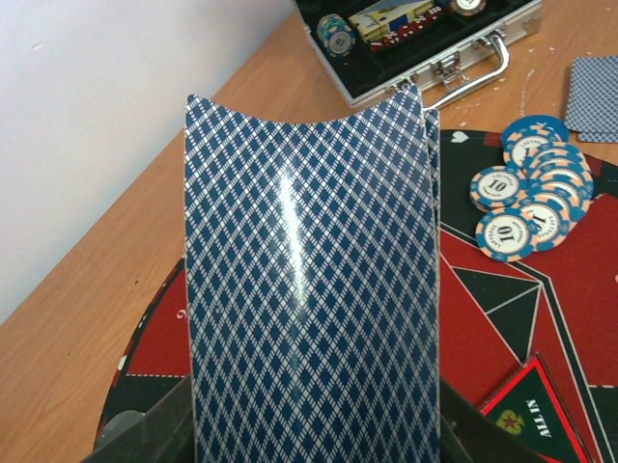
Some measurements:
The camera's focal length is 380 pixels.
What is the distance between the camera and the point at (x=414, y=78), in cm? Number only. 38.7
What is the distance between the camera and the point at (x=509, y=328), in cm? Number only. 24.2
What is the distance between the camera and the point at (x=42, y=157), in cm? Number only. 49.1
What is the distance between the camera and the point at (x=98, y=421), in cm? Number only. 34.5
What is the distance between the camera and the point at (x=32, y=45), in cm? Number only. 44.6
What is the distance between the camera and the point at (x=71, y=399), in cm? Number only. 37.4
